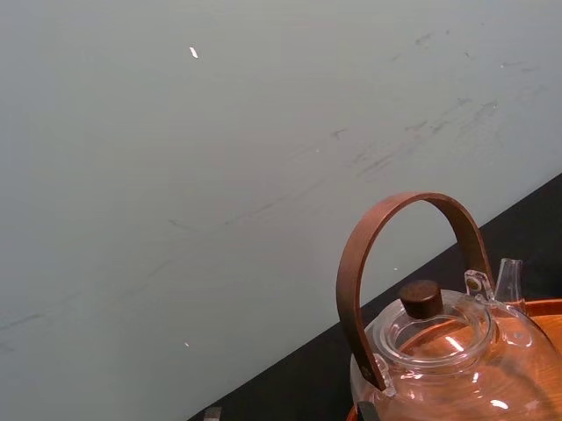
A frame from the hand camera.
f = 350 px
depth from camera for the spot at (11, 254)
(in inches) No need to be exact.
~14 in.
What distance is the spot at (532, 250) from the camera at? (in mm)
~370 mm.
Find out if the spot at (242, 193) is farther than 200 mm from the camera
Yes.
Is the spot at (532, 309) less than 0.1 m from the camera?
No.
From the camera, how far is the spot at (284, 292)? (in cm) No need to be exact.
~43 cm.
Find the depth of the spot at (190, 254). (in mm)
~393 mm.
